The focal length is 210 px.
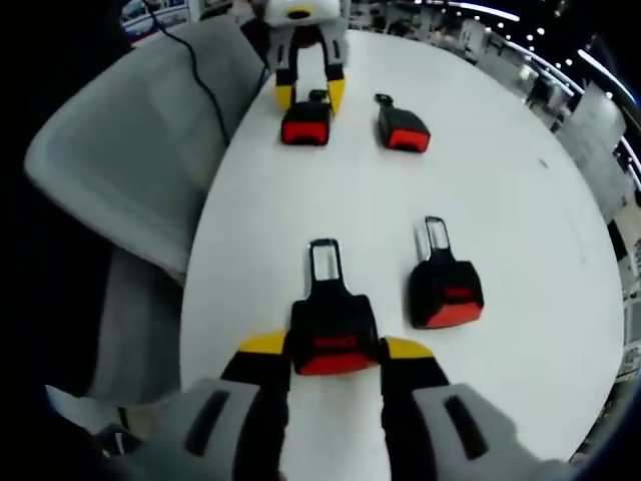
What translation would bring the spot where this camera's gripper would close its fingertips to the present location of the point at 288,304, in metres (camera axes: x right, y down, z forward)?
(-0.030, -0.022, 0.012)

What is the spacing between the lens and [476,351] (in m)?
0.12

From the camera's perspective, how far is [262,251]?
0.505 feet

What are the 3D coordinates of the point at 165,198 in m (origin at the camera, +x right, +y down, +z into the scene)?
(-0.143, -0.041, 0.145)

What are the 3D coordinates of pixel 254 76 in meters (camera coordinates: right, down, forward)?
(-0.137, -0.318, 0.289)

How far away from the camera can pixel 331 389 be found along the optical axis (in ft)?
0.37

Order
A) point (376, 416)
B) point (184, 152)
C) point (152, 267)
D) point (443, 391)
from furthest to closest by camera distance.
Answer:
1. point (184, 152)
2. point (152, 267)
3. point (376, 416)
4. point (443, 391)

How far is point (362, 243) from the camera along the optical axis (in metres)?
0.16

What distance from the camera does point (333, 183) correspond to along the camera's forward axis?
7.25 inches

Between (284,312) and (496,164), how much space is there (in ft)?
1.11

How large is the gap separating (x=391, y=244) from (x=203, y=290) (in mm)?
149

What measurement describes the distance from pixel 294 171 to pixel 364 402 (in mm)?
198

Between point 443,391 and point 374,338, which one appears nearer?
point 443,391

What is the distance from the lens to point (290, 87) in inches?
7.71

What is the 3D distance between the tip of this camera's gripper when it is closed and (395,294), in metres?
0.06

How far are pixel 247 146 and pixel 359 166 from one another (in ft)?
0.41

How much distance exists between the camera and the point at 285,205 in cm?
17.2

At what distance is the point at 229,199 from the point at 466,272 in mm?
199

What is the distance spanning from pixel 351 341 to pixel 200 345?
0.349 feet

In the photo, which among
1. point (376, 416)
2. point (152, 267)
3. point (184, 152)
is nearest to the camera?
point (376, 416)

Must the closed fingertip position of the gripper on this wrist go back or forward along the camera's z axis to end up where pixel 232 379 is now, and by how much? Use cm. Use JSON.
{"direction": "back", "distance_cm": 6.4}

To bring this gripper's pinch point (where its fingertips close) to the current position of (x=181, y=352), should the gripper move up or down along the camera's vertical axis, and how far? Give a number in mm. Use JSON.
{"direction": "down", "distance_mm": 19}

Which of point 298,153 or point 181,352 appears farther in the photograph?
point 298,153

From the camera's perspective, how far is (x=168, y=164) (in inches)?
5.87

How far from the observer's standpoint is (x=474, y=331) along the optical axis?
0.425ft

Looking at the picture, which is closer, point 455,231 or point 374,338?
point 374,338

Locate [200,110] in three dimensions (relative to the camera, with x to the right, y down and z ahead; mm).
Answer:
(-154, -164, 185)
